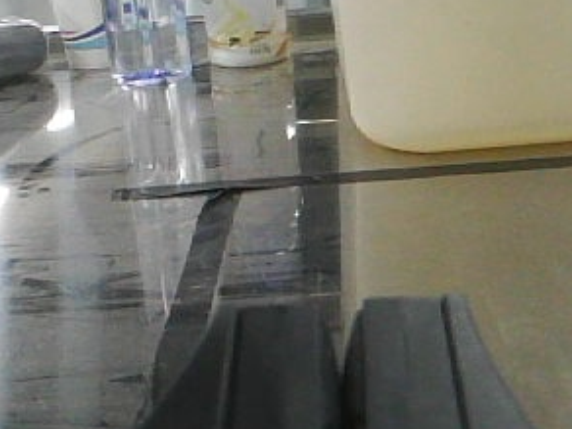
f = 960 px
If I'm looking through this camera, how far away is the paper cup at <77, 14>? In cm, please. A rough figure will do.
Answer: That's 74cm.
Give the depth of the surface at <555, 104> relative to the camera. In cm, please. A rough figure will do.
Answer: About 49cm.
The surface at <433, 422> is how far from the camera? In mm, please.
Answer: It's roughly 88mm from the lens.
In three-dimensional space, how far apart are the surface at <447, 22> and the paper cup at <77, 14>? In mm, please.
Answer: Looks like 367mm.
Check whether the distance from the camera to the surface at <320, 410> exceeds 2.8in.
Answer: yes
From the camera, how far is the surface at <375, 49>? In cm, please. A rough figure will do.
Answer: About 49cm from the camera.
